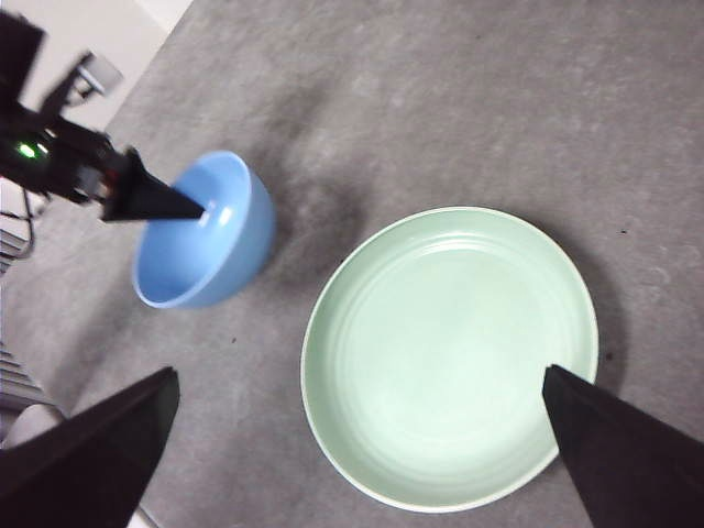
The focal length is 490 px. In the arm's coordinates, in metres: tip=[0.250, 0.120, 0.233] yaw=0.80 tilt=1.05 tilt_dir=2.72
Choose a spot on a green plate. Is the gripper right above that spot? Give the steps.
Green plate: at (438, 327)
Going straight down, the gripper lands at: (557, 498)
Gap right in the image ~ -0.054 m
Gap up in the image ~ 0.110 m
Image right, in the arm's axes = (cos(yaw), sin(yaw)) = (cos(0.80), sin(0.80)) = (0.697, 0.717)
Image up, in the arm's axes = (-sin(yaw), cos(yaw)) = (-0.717, 0.697)
Move = gap right * image right + gap up * image up = -0.054 * (0.697, 0.717) + 0.110 * (-0.717, 0.697) = (-0.117, 0.038) m
Target = tip + move = (0.250, 0.120) + (-0.117, 0.038) = (0.133, 0.158) m
Distance to move = sqrt((-0.117)**2 + 0.038**2) = 0.123 m
Lined up (within 0.02 m)? 0.123 >= 0.02, so no
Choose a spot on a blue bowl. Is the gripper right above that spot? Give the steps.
Blue bowl: at (194, 263)
Going straight down, the gripper lands at: (557, 498)
Gap right in the image ~ -0.273 m
Gap up in the image ~ 0.212 m
Image right, in the arm's axes = (cos(yaw), sin(yaw)) = (cos(0.80), sin(0.80)) = (0.697, 0.717)
Image up, in the arm's axes = (-sin(yaw), cos(yaw)) = (-0.717, 0.697)
Move = gap right * image right + gap up * image up = -0.273 * (0.697, 0.717) + 0.212 * (-0.717, 0.697) = (-0.342, -0.048) m
Target = tip + move = (0.250, 0.120) + (-0.342, -0.048) = (-0.092, 0.072) m
Distance to move = sqrt((-0.342)**2 + (-0.048)**2) = 0.345 m
Lined up (within 0.02 m)? 0.345 >= 0.02, so no
